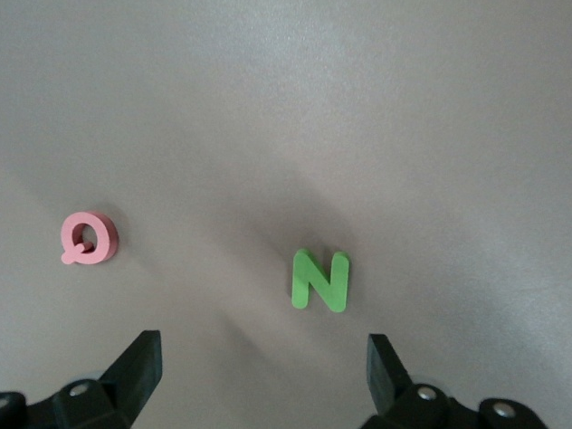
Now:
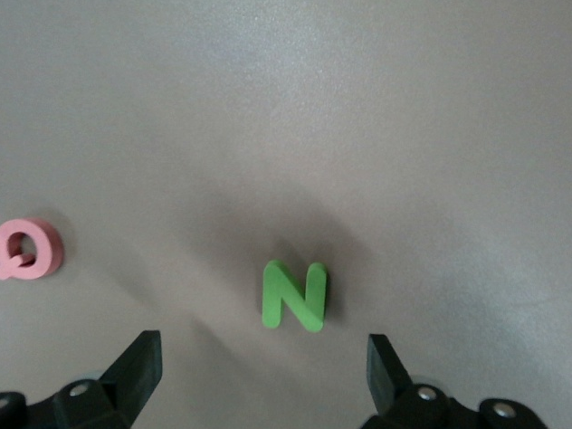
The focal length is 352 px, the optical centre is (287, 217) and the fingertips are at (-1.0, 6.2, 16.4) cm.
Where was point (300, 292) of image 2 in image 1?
[325, 277]
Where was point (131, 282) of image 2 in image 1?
[175, 269]
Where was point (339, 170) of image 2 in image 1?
[361, 170]
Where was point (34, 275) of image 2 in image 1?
[94, 261]
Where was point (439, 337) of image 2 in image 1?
[450, 319]
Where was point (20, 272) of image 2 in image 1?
[82, 258]
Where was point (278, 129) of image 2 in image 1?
[307, 134]
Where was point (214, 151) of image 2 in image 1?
[251, 153]
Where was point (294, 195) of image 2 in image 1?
[321, 191]
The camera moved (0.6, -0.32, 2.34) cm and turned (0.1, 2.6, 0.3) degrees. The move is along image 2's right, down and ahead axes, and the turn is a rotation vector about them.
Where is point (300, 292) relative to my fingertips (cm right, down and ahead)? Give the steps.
Same point in image 1: (325, 277)
Lens distortion: small
With the camera's turn undone = (325, 277) rotated by (-0.1, -2.6, -0.3) degrees = (309, 277)
Disparity in y = 277 - 292 = -15 px
Pixels from centre = 277 - 217 = 60 px
Depth = (focal length * move down - pixels from centre * move ahead) / disparity = (352 * (-0.32) - 60 * 2.34) / (-15) = (-112.64 - 140.4) / (-15) = -253.04 / (-15) = 16.9 cm
Right of the camera = (x - centre x) * depth / focal length = (300 - 287) * 16.9 / 352 = 0.6 cm
Down from the camera = (y - centre y) * depth / focal length = (292 - 217) * 16.9 / 352 = 3.6 cm
From the fingertips = (right, down, depth) - fingertips = (0.6, 3.6, 16.9) - (-1.0, 6.2, 16.4) = (1.6, -2.6, 0.5) cm
If I closed now, would that point be between the fingertips? no
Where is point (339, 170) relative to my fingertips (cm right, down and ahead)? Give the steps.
Same point in image 1: (361, 170)
Lens distortion: small
With the camera's turn undone = (361, 170) rotated by (-0.1, -2.6, -0.3) degrees = (344, 171)
Disparity in x = 344 - 339 = 5 px, too small to triangulate
Depth by eye: about 16.1 cm
Right of the camera = (x - centre x) * depth / focal length = (339 - 287) * 16.1 / 352 = 2.4 cm
Down from the camera = (y - centre y) * depth / focal length = (170 - 217) * 16.1 / 352 = -2.1 cm
From the fingertips = (right, down, depth) - fingertips = (2.4, -2.1, 16.1) - (-1.0, 6.2, 16.4) = (3.4, -8.3, -0.3) cm
If I closed now, would that point be between the fingertips? no
